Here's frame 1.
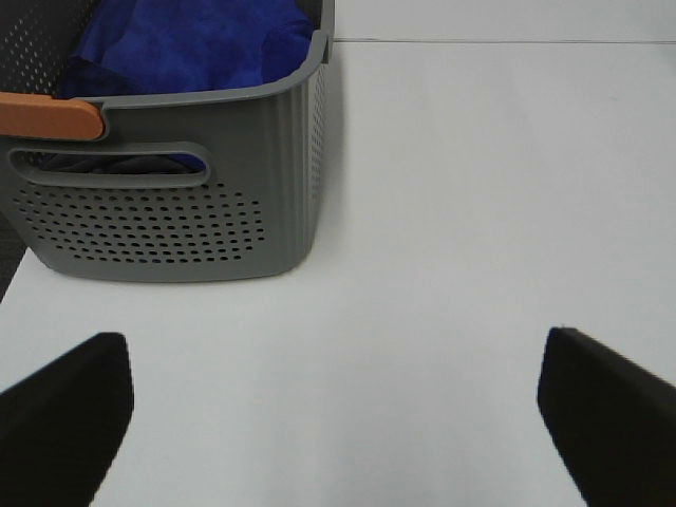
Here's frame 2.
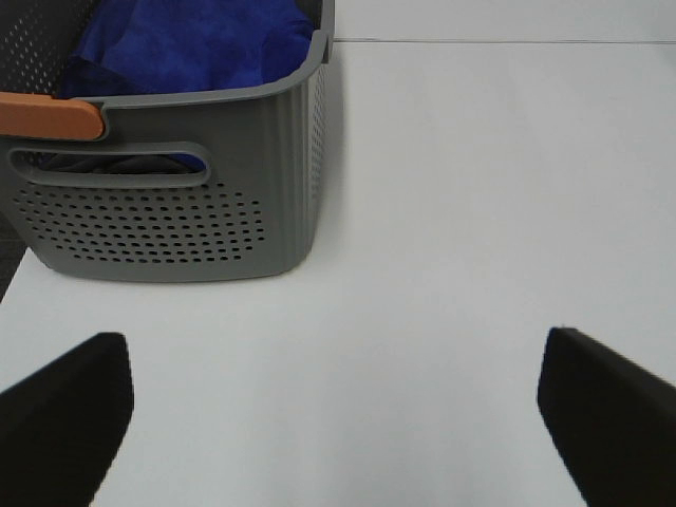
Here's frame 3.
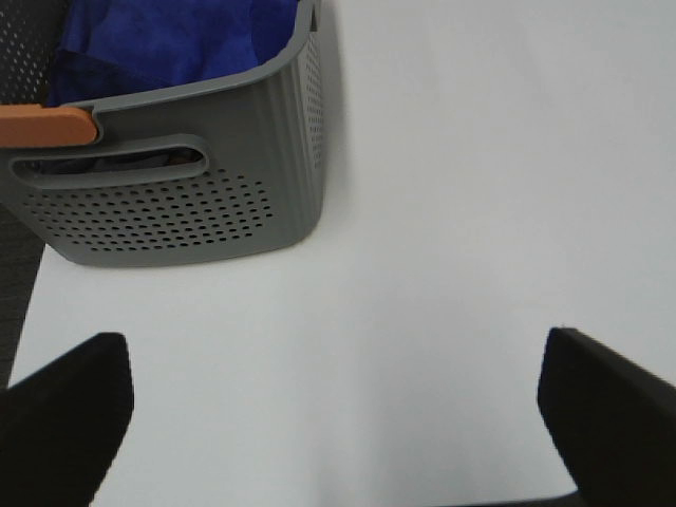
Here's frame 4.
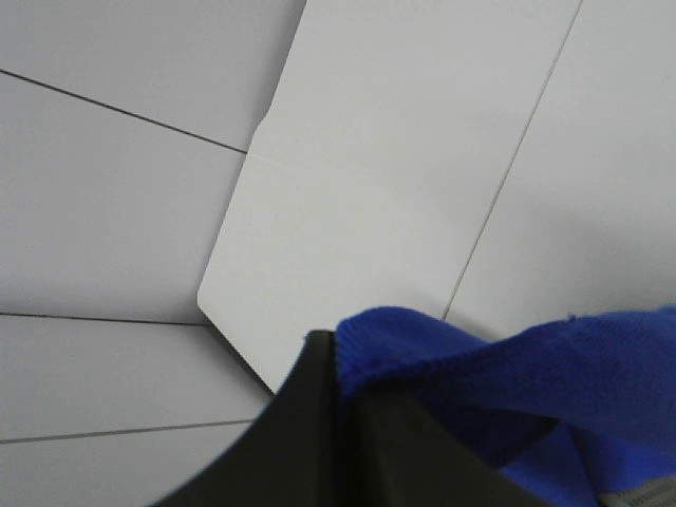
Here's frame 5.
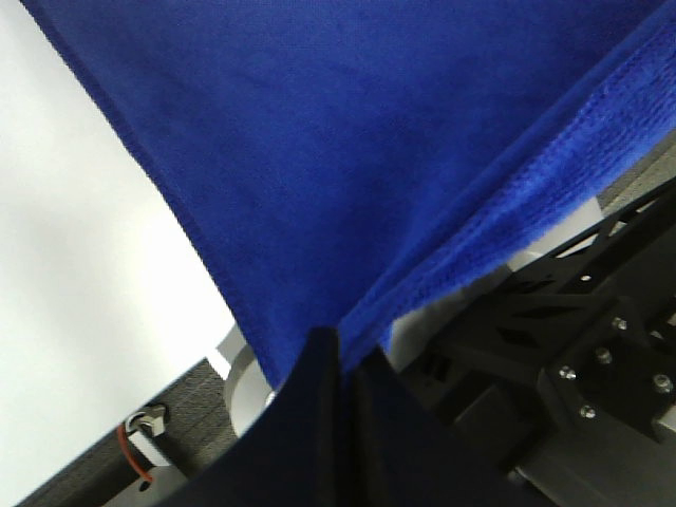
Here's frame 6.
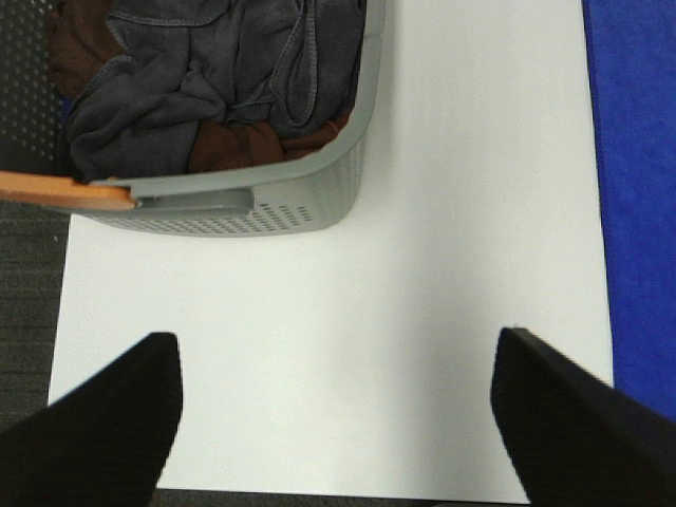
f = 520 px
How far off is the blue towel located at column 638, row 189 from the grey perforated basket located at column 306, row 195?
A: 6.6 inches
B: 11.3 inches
B
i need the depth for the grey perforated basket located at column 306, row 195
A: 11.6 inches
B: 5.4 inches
A
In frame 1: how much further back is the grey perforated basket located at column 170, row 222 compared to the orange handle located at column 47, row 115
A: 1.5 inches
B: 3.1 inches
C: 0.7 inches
B
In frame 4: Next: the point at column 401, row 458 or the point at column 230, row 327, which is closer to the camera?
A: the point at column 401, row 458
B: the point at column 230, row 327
A
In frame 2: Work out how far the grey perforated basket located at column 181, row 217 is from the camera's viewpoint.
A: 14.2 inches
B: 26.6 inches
A
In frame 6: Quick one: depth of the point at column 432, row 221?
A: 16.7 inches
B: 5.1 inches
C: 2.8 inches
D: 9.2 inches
A
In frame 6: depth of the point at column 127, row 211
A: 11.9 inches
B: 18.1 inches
A
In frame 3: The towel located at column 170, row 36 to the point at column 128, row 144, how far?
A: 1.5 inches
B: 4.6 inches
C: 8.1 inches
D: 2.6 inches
C
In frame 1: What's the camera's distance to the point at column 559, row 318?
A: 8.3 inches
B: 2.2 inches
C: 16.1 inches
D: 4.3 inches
C
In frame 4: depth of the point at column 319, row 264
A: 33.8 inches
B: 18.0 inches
A
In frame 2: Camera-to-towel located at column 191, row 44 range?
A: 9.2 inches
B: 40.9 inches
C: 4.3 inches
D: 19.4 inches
D
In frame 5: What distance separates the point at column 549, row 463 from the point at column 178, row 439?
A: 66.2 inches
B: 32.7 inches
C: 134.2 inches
B
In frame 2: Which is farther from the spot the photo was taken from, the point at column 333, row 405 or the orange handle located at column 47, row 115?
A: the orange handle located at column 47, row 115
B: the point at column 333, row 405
B
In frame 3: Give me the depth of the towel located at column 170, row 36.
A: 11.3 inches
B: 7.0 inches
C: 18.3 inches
C
